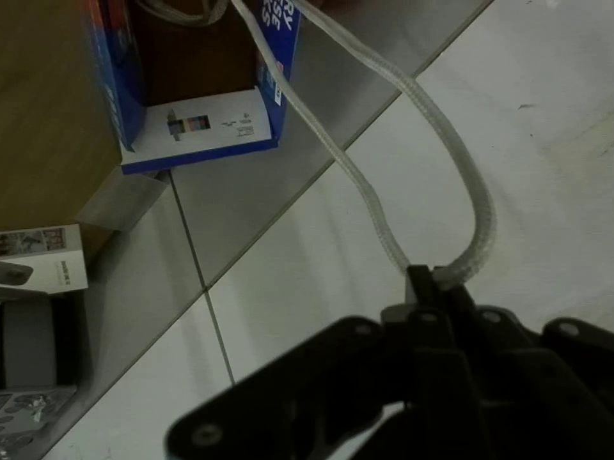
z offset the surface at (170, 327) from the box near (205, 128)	239 millimeters
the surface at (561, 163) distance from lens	379 millimeters
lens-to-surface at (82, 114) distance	696 millimeters
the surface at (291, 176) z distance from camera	621 millimeters
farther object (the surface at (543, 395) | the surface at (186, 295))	the surface at (186, 295)
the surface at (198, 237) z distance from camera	745 millimeters
